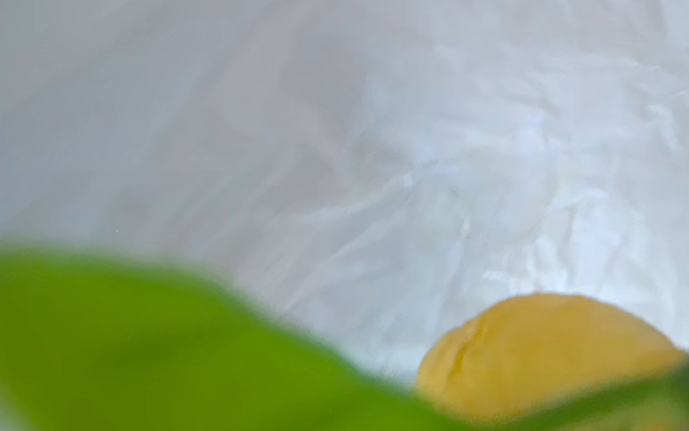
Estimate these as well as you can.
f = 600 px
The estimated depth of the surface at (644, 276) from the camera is 0.178 meters.
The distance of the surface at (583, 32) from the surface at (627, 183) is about 0.053 meters.
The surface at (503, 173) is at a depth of 0.225 meters.
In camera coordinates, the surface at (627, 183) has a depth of 0.181 meters.
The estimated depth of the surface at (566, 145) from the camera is 0.200 meters.
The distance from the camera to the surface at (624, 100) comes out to 0.179 meters.
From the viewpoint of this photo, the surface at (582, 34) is 0.192 meters away.
